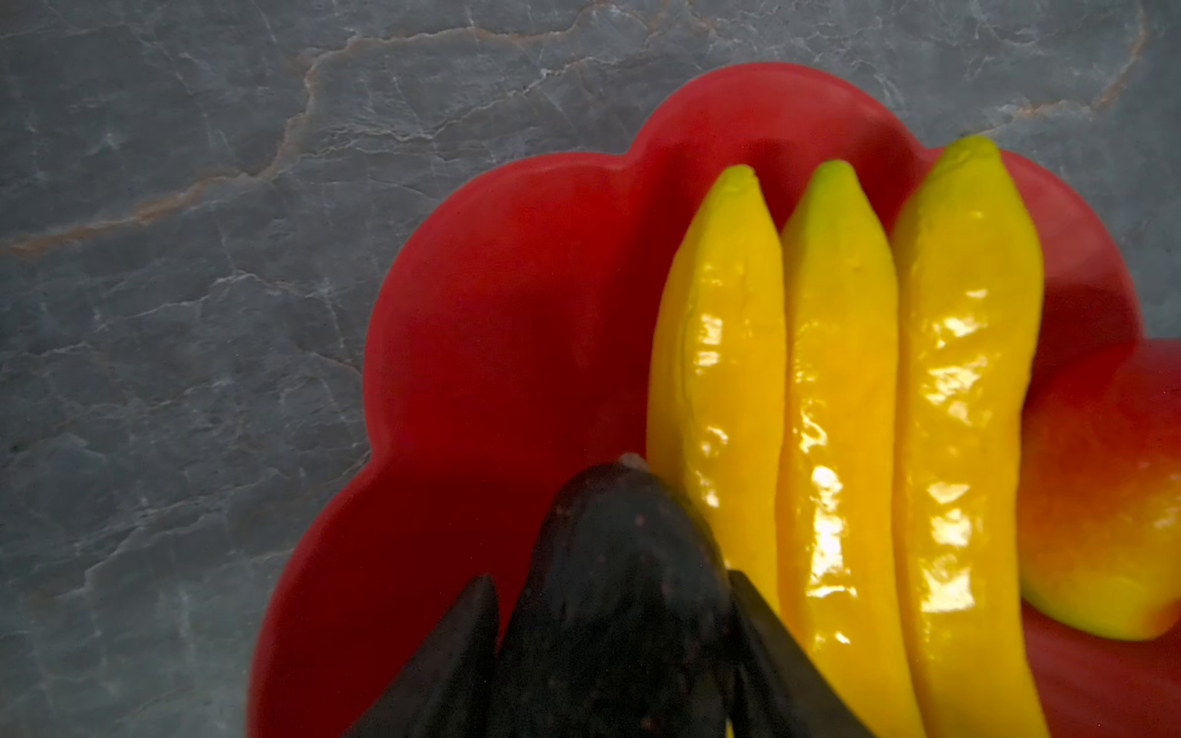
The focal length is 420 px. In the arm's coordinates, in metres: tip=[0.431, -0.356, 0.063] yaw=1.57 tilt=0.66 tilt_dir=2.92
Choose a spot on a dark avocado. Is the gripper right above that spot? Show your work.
Dark avocado: at (626, 561)
Spot straight below the gripper: (591, 603)
Error right in the image ≈ 0.002 m
Error up in the image ≈ 0.014 m
Image right, in the arm's axes = (cos(yaw), sin(yaw)) = (cos(1.57), sin(1.57)) = (0.001, 1.000)
Image up, in the arm's axes = (-sin(yaw), cos(yaw)) = (-1.000, 0.001)
Move = error right × image right + error up × image up = 0.002 × (0.001, 1.000) + 0.014 × (-1.000, 0.001) = (-0.014, 0.002) m
Goal = tip + move = (0.431, -0.356) + (-0.014, 0.002) = (0.417, -0.354) m
Length of the move = √((-0.014)² + 0.002²) = 0.014 m
Lined up (within 0.02 m)? 0.014 < 0.02, so yes
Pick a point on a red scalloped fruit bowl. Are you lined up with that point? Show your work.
Red scalloped fruit bowl: at (511, 320)
Spot straight below the gripper: (591, 603)
Error right in the image ≈ -0.020 m
Error up in the image ≈ 0.063 m
Image right, in the arm's axes = (cos(yaw), sin(yaw)) = (cos(1.57), sin(1.57)) = (0.001, 1.000)
Image up, in the arm's axes = (-sin(yaw), cos(yaw)) = (-1.000, 0.001)
Move = error right × image right + error up × image up = -0.020 × (0.001, 1.000) + 0.063 × (-1.000, 0.001) = (-0.063, -0.020) m
Goal = tip + move = (0.431, -0.356) + (-0.063, -0.020) = (0.368, -0.376) m
Length of the move = √((-0.063)² + (-0.020)²) = 0.066 m
Lined up (within 0.02 m)? 0.066 ≥ 0.02, so no
